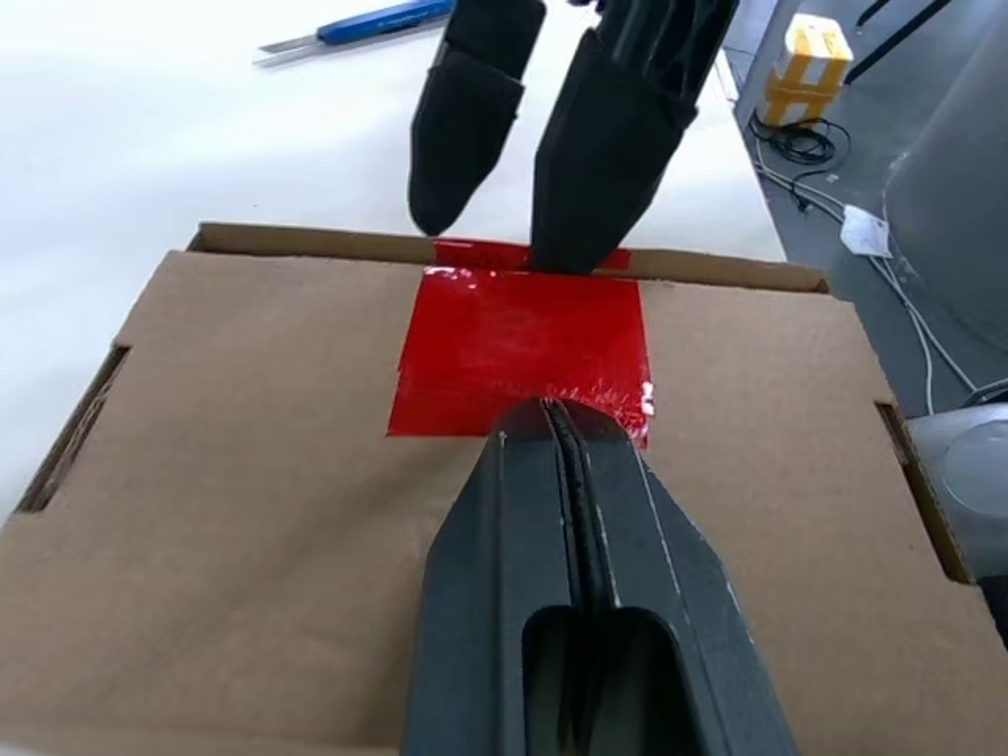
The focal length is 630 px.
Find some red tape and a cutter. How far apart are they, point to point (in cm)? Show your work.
Red tape: pixel (520, 337), depth ≈ 11.6 cm
Cutter: pixel (361, 24), depth ≈ 30.8 cm
Gap across the image ≈ 18.5 cm
Depth gap = 30.8 - 11.6 = 19.2 cm
Straight-line distance = √(gap across the image² + depth gap²) = √(18.5² + 19.2²) = 26.7 cm
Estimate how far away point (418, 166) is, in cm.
16.0
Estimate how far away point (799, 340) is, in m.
0.118
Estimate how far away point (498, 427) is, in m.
0.086
